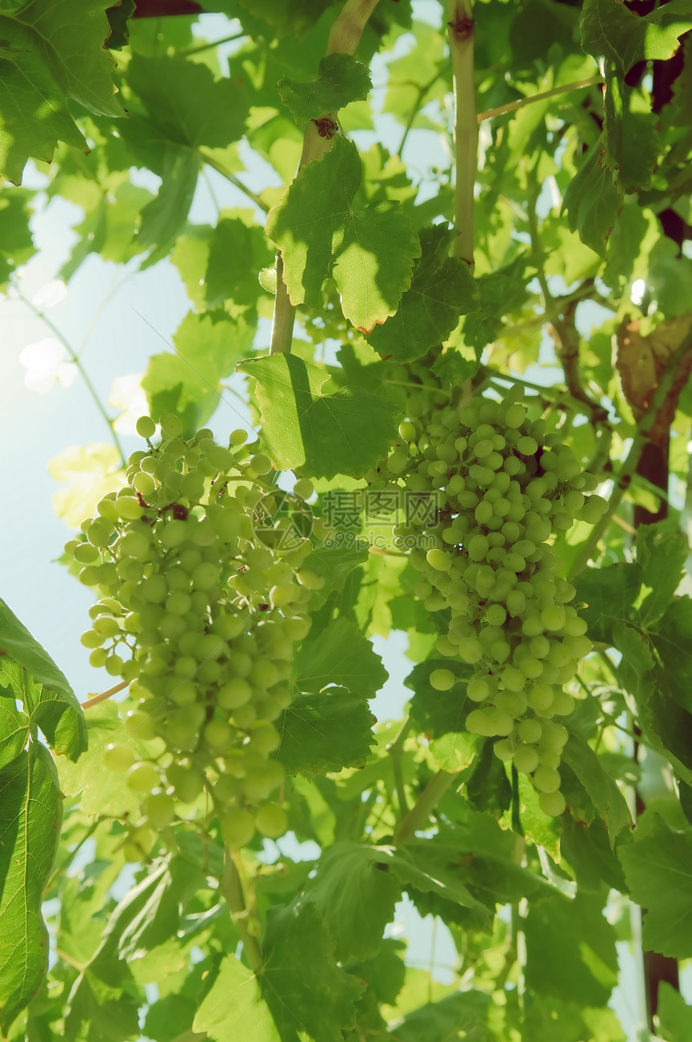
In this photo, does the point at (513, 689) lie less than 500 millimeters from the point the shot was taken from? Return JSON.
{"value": false}

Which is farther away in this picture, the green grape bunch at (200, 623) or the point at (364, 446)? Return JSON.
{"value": "point at (364, 446)"}

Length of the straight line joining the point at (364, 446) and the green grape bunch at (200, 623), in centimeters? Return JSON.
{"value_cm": 20}

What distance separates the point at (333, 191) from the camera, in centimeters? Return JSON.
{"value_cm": 70}

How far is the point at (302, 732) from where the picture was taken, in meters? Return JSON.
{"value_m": 0.74}

